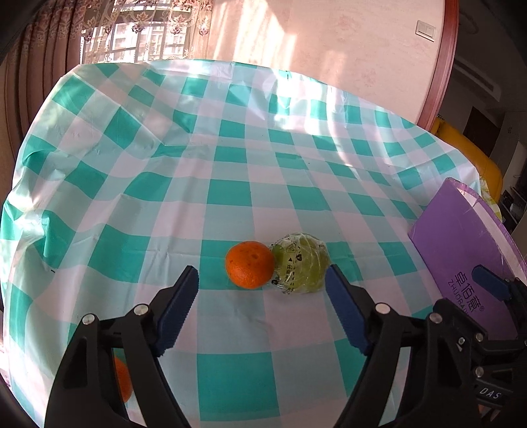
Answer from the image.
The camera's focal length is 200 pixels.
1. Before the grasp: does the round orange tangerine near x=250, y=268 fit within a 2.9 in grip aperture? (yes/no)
yes
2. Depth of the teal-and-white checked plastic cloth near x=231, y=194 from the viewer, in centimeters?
26.6 cm
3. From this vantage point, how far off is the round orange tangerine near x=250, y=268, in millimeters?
155 mm
